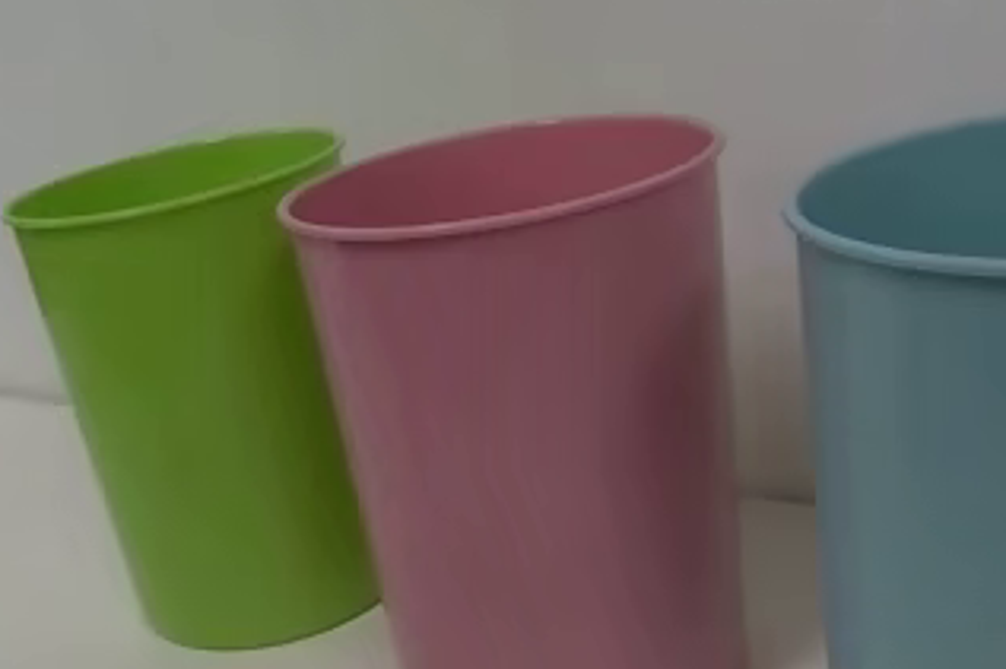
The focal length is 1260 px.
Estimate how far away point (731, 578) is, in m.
0.492
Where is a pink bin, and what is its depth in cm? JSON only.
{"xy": [544, 442], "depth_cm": 42.4}
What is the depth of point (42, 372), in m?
1.021
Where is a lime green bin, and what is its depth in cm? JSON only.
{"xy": [217, 382], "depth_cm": 55.3}
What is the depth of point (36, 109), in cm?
88.0
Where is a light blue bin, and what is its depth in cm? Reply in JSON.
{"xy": [1004, 467], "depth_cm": 29.6}
